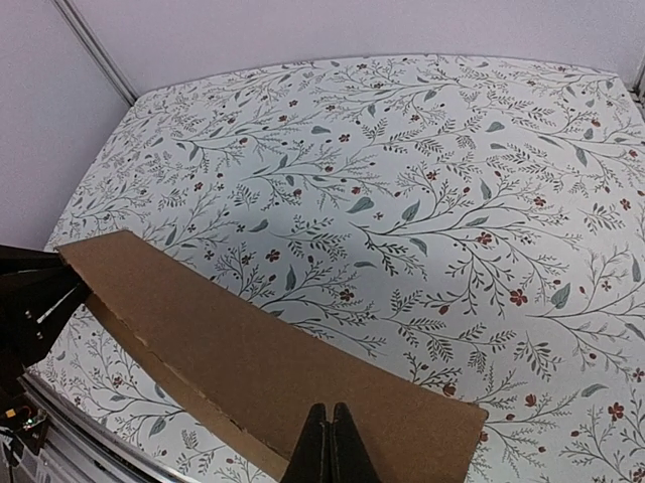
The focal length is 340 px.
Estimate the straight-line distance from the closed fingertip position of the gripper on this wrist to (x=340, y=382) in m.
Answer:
0.03

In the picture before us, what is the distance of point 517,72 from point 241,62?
55.0 cm

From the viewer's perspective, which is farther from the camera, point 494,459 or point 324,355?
point 494,459

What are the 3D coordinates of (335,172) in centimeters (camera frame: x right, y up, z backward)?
(1.5, 8.9, -44.9)

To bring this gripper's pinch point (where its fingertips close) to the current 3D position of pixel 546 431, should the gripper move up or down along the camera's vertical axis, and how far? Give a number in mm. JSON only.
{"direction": "down", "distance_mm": 122}

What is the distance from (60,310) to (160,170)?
429 mm

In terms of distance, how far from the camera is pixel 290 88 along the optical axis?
1.918ft

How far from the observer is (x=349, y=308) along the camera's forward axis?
35.0 centimetres

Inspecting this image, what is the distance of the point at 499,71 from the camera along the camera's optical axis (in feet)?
1.58

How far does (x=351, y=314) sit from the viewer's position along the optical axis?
34.6 centimetres

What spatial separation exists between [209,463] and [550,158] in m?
0.55

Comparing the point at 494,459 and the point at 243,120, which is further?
the point at 243,120

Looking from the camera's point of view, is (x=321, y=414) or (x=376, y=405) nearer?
(x=321, y=414)

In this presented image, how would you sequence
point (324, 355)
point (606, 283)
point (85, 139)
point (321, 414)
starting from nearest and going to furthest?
point (321, 414), point (324, 355), point (606, 283), point (85, 139)

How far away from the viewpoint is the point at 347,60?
588mm

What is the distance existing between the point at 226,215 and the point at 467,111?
0.38 m

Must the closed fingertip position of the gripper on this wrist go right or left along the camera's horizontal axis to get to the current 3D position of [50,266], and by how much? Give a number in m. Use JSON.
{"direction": "left", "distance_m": 0.191}

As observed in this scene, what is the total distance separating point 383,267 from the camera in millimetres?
363

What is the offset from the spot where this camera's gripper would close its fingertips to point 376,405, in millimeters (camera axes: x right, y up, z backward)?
(17, -5, -17)

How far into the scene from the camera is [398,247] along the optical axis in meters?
0.37

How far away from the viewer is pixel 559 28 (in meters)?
0.41

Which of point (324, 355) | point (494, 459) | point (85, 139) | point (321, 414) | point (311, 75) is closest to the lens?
point (321, 414)

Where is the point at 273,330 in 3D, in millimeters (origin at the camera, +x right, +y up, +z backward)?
(-22, -40, -145)

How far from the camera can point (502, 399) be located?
26.3cm

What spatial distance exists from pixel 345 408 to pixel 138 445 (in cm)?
38.0

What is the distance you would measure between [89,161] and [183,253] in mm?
525

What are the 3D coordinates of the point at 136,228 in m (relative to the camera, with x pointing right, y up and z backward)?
(-0.305, 0.017, -0.504)
